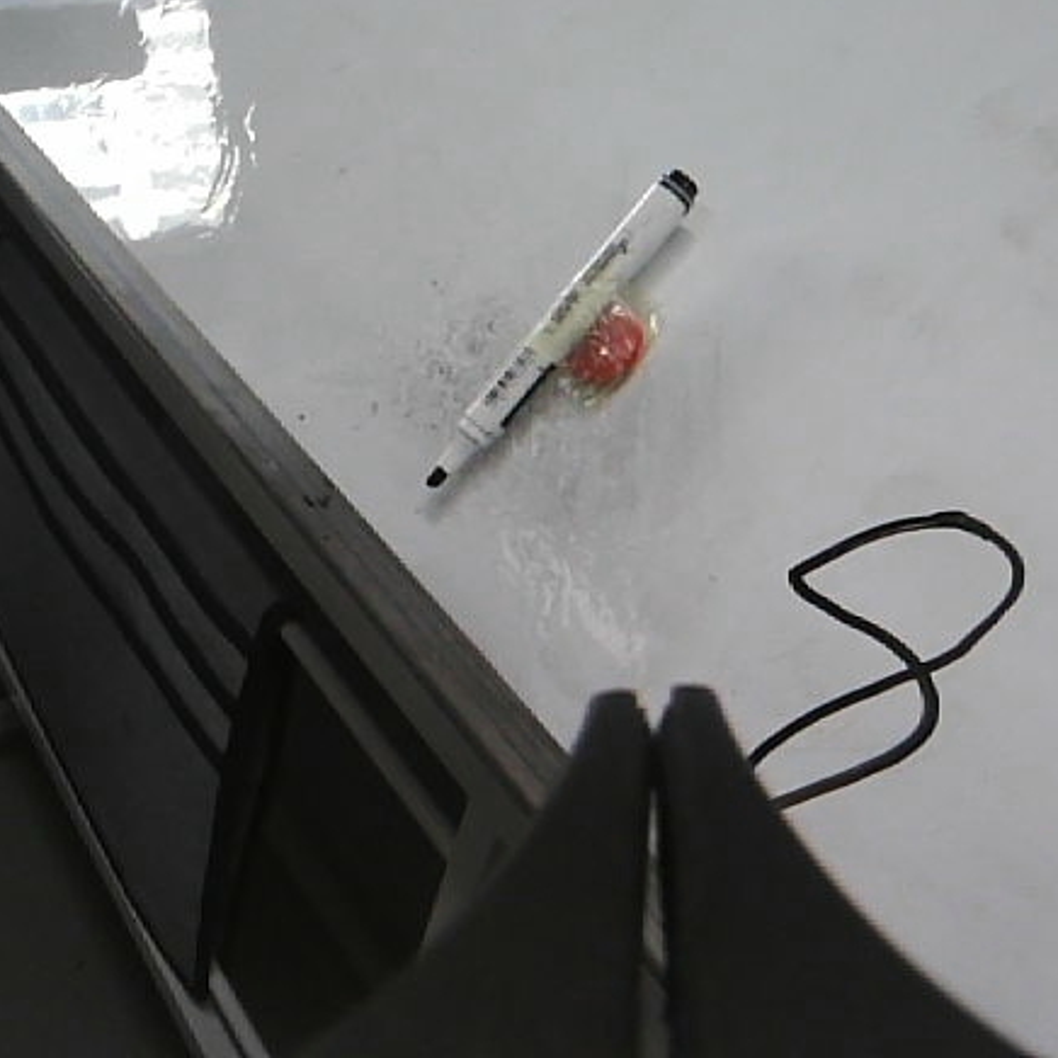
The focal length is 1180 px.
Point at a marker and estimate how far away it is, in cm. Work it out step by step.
Position in the image: (663, 207)
Opposite edges: (428, 486), (687, 178)
Apparent span = √((687 − 428)² + (486 − 178)²) = 402 px
True span ≈ 14.2 cm
Depth = focal length × true span ÷ apparent span = 1180 × 14.2 ÷ 402 = 41.7 cm
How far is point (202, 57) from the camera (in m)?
0.606
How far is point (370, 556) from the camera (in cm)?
42.1
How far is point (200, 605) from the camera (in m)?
0.610
